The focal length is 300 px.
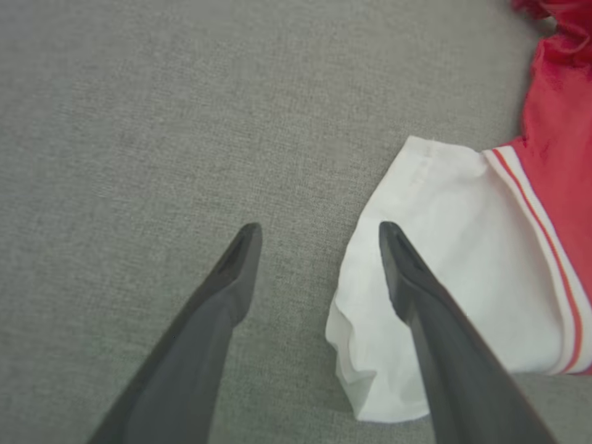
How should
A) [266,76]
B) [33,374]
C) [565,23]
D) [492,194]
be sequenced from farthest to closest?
[565,23], [266,76], [492,194], [33,374]

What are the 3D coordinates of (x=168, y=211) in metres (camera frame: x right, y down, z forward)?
(-0.058, -0.005, 0.140)

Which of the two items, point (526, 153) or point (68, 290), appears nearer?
point (68, 290)

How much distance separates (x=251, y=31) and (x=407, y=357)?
0.652 feet

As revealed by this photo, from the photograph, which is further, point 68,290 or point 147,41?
point 147,41

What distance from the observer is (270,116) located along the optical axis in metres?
0.161

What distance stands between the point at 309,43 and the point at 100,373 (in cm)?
20.1

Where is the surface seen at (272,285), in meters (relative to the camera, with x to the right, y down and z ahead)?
(-0.010, 0.028, 0.136)

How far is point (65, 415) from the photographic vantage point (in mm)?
118

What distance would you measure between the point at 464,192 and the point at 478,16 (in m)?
0.171

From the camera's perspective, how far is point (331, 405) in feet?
0.420

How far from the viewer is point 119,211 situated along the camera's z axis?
0.450 feet

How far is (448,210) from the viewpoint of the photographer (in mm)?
147

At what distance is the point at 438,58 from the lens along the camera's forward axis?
7.58 inches

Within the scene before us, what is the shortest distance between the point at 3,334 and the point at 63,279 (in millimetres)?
30

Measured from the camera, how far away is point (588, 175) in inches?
6.75

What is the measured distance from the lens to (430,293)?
0.240 feet

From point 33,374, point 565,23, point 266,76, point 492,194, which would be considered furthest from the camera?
point 565,23

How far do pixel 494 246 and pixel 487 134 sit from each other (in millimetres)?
77

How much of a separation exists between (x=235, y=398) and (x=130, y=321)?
5.3 centimetres

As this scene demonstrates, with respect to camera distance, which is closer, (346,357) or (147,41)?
(346,357)

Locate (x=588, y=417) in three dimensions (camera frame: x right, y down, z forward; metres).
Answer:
(0.141, 0.095, 0.134)

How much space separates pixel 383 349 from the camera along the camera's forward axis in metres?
0.130
